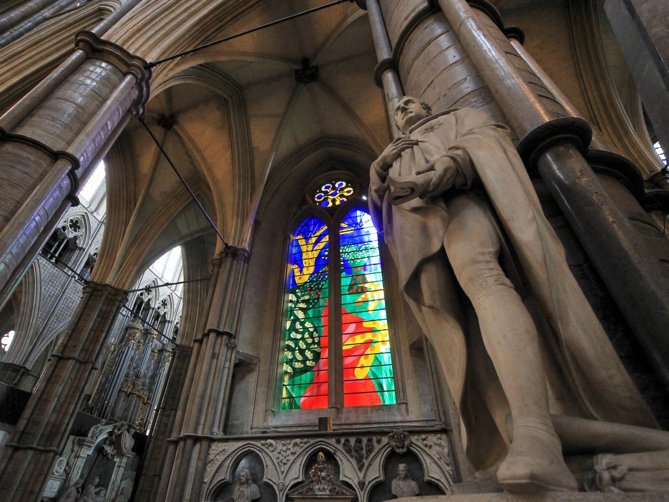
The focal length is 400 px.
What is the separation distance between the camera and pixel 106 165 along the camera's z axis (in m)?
9.87

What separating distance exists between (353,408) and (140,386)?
33.8ft

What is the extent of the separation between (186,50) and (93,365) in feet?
20.3

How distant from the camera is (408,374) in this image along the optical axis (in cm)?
648

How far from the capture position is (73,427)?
7.65m

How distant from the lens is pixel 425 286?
1.32m

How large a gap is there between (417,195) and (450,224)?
15cm

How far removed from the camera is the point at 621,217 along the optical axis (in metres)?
1.33

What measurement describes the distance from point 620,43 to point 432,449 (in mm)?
4683

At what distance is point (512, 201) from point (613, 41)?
8.81 m

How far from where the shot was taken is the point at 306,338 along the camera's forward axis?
7637mm

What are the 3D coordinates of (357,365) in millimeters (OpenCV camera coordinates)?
(400, 2003, 6938)

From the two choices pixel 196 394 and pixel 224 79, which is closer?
pixel 196 394

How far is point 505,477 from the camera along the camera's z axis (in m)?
0.77

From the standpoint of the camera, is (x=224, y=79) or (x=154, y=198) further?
(x=154, y=198)

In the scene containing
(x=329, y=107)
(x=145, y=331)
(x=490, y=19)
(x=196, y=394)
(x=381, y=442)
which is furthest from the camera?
(x=145, y=331)

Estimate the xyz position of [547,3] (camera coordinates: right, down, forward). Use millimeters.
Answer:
(3986, -4623, 7430)

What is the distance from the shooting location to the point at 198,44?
257 inches

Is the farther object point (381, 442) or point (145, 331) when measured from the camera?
point (145, 331)

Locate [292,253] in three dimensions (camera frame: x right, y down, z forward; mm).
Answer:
(-963, 68, 9023)

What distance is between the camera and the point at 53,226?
375 centimetres

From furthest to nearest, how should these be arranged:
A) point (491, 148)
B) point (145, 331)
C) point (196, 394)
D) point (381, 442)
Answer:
point (145, 331), point (196, 394), point (381, 442), point (491, 148)

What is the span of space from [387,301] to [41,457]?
6467 millimetres
